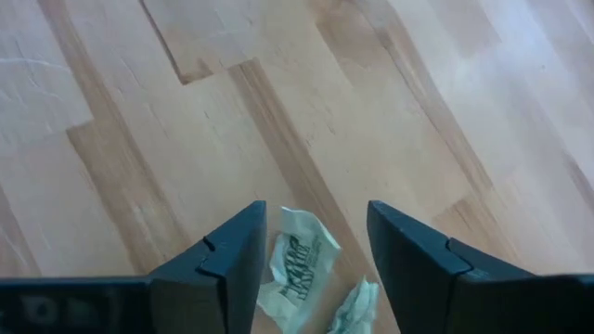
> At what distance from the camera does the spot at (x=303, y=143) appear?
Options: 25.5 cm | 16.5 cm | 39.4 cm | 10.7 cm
16.5 cm
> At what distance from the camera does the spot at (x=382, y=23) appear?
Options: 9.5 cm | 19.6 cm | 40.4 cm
19.6 cm
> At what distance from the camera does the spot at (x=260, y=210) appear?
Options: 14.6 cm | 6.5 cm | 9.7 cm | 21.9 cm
9.7 cm
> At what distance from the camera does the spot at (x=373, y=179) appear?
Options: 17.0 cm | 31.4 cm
17.0 cm
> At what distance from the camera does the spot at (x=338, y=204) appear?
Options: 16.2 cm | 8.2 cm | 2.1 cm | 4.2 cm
16.2 cm
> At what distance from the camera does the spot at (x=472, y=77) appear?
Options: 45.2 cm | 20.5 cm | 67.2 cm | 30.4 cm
20.5 cm
